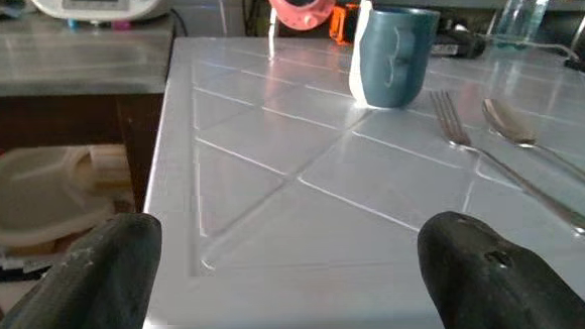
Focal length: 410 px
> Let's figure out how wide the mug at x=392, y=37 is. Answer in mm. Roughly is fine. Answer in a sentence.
Measured across, the mug at x=392, y=37 comes to 72mm.
